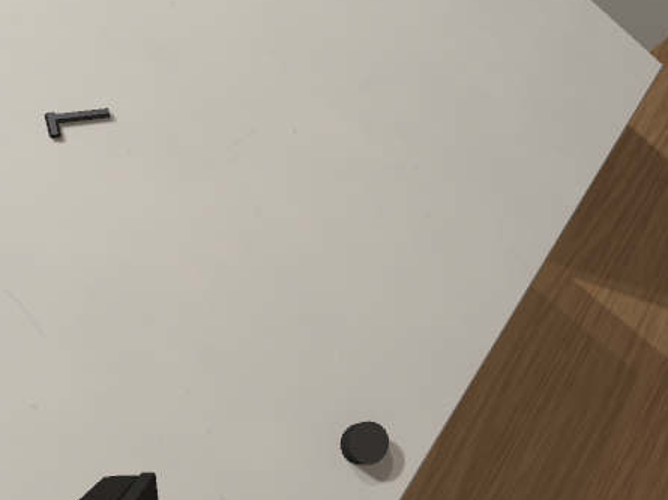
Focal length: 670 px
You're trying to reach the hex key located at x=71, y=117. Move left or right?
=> Left
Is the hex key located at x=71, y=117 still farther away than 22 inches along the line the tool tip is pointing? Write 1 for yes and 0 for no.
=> 0
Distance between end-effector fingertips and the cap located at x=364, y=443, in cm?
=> Roughly 28.7 centimetres
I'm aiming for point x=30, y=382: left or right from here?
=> Left
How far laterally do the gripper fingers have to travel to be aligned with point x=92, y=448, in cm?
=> Left: 17.7 centimetres
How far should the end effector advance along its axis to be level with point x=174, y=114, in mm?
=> Roughly 334 millimetres
